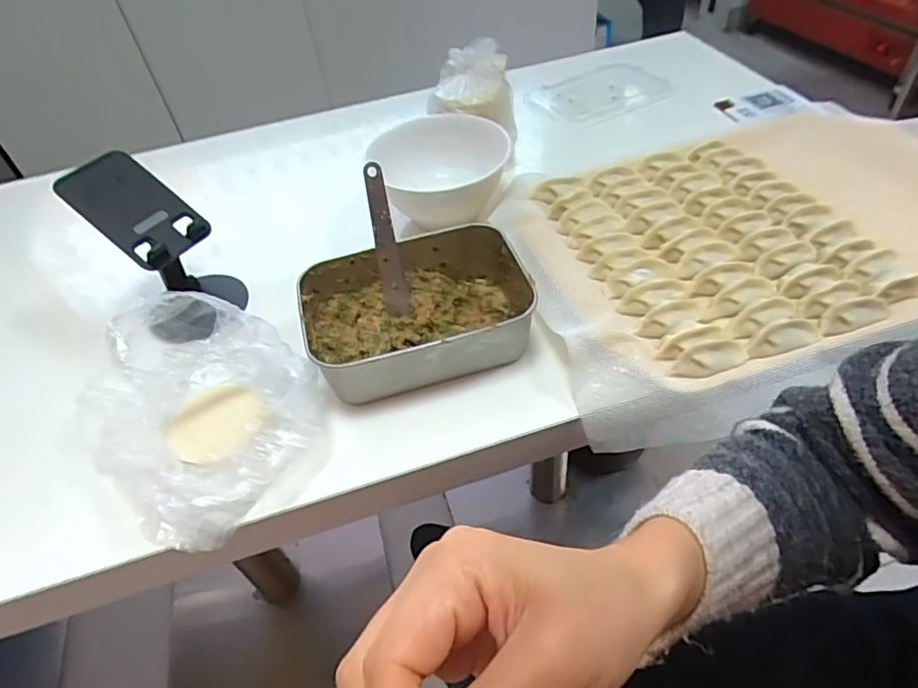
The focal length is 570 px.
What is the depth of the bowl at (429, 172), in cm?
57.8
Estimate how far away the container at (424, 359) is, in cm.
46.8
